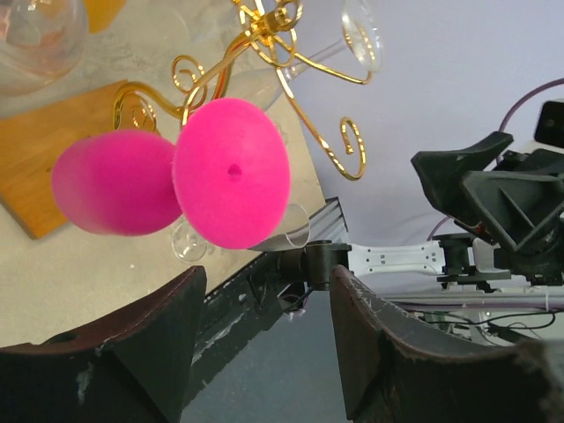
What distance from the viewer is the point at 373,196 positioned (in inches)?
33.27

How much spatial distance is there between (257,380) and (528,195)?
52.0 centimetres

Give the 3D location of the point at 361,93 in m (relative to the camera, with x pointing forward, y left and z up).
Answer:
(0.771, -0.170, 0.272)

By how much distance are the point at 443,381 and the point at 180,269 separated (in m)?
0.507

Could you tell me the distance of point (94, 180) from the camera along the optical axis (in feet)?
0.628

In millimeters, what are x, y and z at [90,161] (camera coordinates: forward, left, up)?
(193, 111, 30)

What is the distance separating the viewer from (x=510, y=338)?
767mm

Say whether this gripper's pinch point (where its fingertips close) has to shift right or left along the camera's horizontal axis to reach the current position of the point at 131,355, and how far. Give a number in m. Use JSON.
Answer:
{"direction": "left", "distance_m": 0.025}

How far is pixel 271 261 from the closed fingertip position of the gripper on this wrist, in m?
0.524

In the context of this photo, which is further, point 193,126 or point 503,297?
point 503,297

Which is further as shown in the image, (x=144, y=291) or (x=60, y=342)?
(x=144, y=291)

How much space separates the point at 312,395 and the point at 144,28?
2.481ft

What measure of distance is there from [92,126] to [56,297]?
0.208 meters

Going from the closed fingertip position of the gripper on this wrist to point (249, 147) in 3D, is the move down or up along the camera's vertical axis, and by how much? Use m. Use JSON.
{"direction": "up", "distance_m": 0.060}

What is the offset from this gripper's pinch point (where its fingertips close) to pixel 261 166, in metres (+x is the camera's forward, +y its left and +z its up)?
(0.039, 0.006, 0.051)

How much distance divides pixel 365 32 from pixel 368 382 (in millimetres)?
294

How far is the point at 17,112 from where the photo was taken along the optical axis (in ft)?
1.238

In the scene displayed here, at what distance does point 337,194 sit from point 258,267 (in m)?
0.349

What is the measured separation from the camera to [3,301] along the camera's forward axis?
0.346 metres

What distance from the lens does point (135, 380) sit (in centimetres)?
7.5

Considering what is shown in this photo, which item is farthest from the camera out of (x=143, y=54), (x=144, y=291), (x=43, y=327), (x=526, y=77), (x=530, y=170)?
(x=526, y=77)

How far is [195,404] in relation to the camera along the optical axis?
1.625 feet

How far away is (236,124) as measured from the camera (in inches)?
6.72

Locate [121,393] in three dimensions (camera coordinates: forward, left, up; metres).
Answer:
(0.069, 0.034, -0.036)

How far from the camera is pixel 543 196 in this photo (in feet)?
0.902

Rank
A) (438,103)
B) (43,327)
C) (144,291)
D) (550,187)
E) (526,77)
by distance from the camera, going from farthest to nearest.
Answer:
(438,103) → (526,77) → (144,291) → (43,327) → (550,187)

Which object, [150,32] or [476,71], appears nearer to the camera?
[150,32]
